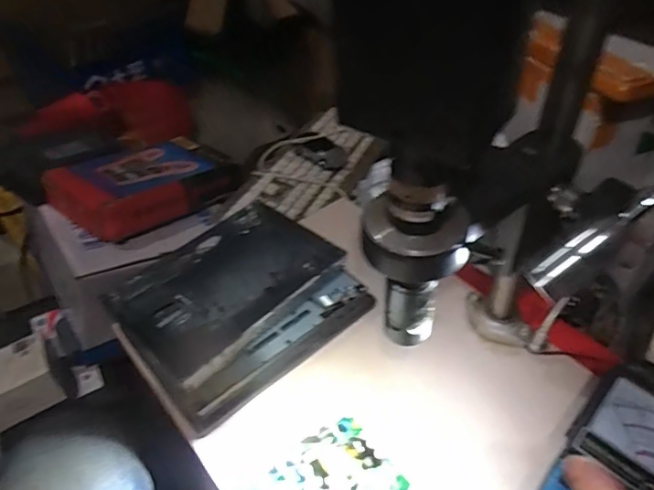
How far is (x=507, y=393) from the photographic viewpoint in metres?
0.442

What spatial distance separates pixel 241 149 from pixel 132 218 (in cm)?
59.8

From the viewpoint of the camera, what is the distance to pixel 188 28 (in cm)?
114.2

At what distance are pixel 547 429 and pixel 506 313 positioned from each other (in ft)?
0.332

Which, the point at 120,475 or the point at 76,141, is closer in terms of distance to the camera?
the point at 120,475

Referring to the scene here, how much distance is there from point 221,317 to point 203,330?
0.064 ft

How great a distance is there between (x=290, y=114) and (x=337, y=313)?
3.141 feet

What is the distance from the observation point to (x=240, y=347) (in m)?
0.436

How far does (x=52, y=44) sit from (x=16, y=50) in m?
0.103

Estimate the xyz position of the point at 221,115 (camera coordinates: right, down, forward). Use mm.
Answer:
(-251, -310, 1239)

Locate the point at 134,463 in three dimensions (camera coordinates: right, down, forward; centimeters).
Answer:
(-15.4, 17.6, 41.7)

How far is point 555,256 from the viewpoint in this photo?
0.289 metres

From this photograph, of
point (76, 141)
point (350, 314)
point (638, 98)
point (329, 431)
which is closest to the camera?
point (329, 431)

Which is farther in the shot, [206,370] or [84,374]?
[84,374]

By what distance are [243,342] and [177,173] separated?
442mm

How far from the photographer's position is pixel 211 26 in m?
1.171

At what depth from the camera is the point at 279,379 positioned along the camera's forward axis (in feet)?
1.495

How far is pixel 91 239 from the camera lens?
2.349 feet

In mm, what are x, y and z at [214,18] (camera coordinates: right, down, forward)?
(-252, -508, 1161)

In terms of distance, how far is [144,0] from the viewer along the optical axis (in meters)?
1.090

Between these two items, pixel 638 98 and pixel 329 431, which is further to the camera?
pixel 638 98

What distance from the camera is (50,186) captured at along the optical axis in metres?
0.723

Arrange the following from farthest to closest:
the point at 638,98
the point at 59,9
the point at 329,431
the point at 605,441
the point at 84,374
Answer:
1. the point at 59,9
2. the point at 84,374
3. the point at 638,98
4. the point at 329,431
5. the point at 605,441
